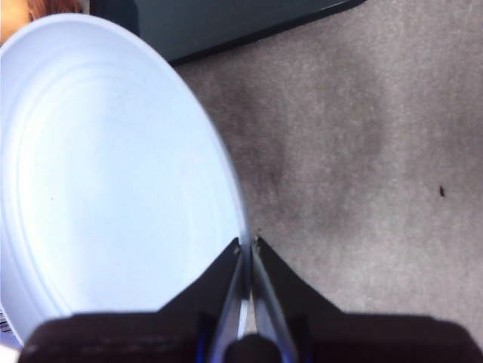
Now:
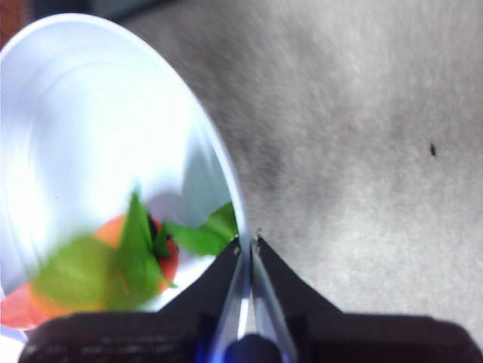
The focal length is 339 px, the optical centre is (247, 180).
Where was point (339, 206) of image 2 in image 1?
[357, 237]
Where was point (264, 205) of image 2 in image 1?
[288, 233]
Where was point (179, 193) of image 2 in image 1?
moved
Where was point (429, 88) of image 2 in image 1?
[439, 138]
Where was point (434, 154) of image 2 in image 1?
[443, 195]
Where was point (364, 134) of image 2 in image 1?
[381, 174]
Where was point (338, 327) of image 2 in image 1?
on the gripper
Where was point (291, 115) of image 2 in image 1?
[317, 154]
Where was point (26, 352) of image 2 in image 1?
on the gripper
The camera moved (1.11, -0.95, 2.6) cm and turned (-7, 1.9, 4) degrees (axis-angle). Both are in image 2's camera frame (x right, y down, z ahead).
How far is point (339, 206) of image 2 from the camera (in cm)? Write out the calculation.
Match in image 1: (357, 237)
Lens distortion: small
With the camera's turn undone = (357, 237) rotated by (7, -1.9, -4) degrees = (346, 188)
Parallax in y = 188 - 206 = -18 px
Pixels from centre = 188 - 180 = 8 px
Depth = (focal length × move down - pixels from centre × move ahead) / parallax = (339 × (-0.95) - 8 × 2.6) / (-18) = (-322.05 - 20.8) / (-18) = -342.85 / (-18) = 19.0 cm
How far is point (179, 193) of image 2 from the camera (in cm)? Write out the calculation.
Match in image 1: it moved, so can't triangulate
Depth by eye ≈ 17.2 cm
